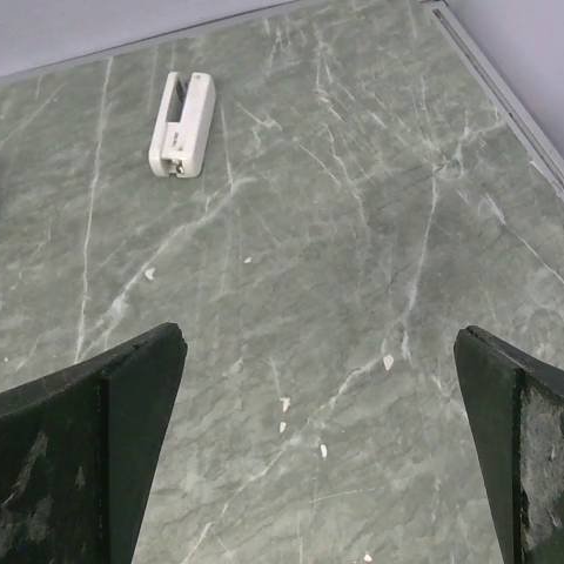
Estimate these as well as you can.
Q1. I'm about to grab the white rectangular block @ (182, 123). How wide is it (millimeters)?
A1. 44

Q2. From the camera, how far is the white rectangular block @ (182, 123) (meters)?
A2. 0.384

